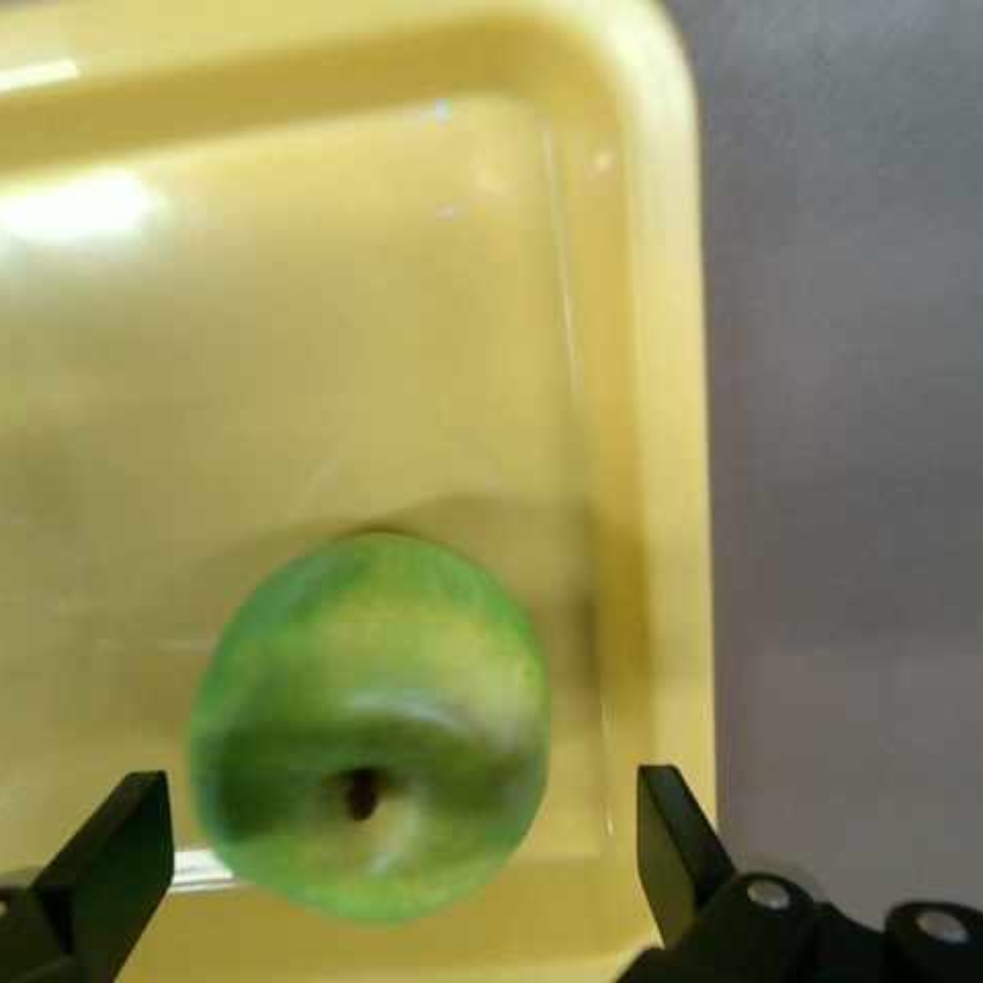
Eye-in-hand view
How far should the jaws open to grab the apple, in millimetres? 74 millimetres
what depth is the apple at
Give it in millimetres. 147 millimetres
Please tell me the depth of the tray as seen from the camera. Give it in millimetres. 183 millimetres
